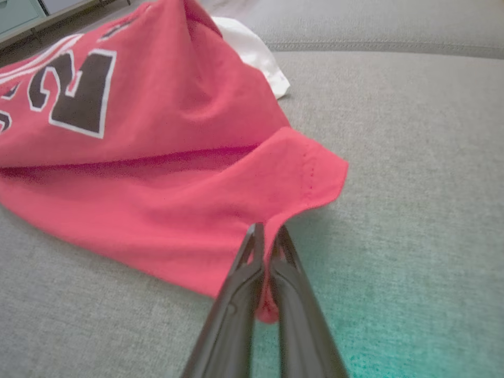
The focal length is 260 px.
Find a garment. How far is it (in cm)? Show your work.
Position in the image: (124, 137)
Endpoints: (44, 230), (234, 51)
Size in pixels = sqrt((234 - 44)^2 + (230 - 51)^2) = 261 px
Real size ≈ 13.9 cm
Distance from the camera = focal length * real size / size in pixels = 260 * 13.9 / 261 = 13.8 cm
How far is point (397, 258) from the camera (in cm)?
11.6
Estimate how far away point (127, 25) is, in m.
0.126
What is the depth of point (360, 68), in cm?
23.9
